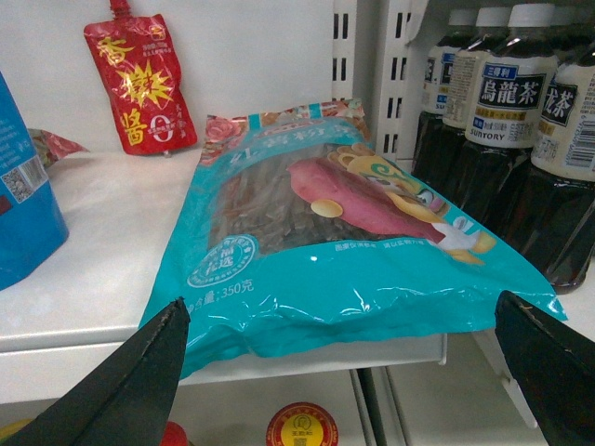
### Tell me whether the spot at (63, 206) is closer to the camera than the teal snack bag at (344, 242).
nope

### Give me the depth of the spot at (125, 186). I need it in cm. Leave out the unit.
38.4

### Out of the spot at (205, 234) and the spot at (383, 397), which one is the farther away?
spot at (383, 397)

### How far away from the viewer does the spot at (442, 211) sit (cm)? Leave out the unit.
25.9

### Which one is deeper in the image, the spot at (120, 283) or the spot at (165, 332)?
spot at (120, 283)

